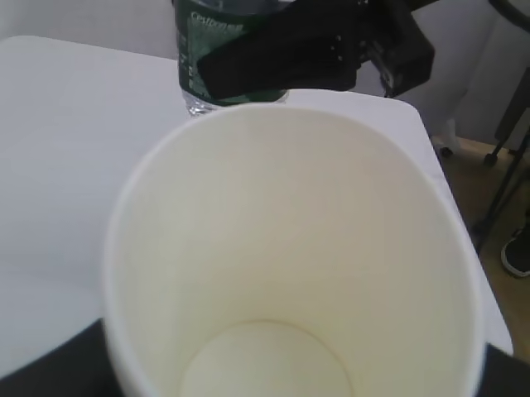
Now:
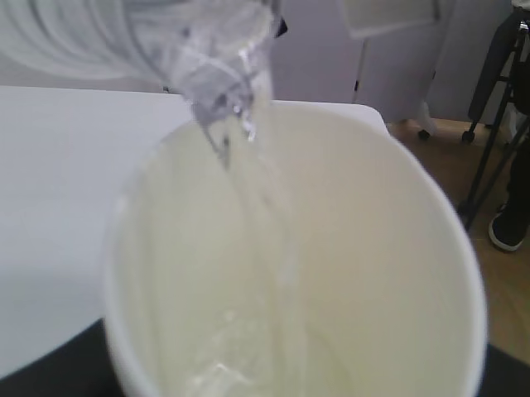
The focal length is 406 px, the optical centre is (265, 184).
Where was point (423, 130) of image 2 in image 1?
[446, 147]
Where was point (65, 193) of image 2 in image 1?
[119, 143]
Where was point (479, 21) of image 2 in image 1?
[516, 45]
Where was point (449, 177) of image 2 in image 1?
[467, 196]
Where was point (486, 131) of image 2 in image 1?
[509, 157]
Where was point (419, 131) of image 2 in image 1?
[442, 148]
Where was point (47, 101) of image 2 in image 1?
[103, 61]
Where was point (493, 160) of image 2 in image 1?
[513, 186]
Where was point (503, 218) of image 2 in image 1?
[517, 243]
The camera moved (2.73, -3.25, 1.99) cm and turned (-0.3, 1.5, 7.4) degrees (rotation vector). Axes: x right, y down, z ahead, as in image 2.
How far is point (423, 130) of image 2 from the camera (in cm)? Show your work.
Same point in image 1: (446, 147)
Lens distortion: small
Corrected for the turn = (446, 147) rotated by (0.3, -1.5, -7.4) degrees = (427, 123)
Parallax in y = 123 - 130 = -7 px, too small to triangulate
Depth by eye ~ 196.3 cm
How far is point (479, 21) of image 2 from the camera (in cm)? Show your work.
Same point in image 1: (516, 45)
Lens distortion: small
Corrected for the turn = (516, 45) rotated by (0.3, -1.5, -7.4) degrees = (482, 15)
Parallax in y = 15 - 21 = -6 px, too small to triangulate
Depth by eye ~ 164.4 cm
